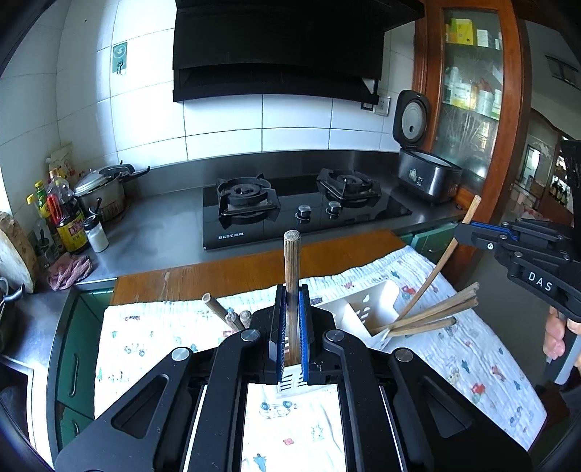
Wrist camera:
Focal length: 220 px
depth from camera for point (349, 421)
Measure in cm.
4.5 cm.

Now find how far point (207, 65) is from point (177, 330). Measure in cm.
approx 81.9 cm

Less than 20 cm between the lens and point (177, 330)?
No.

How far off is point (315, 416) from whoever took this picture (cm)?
23.8 cm.

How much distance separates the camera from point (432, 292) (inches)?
I'd say 17.1 in.

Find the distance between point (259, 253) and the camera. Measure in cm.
Point (259, 253) sits about 54.9 cm away.

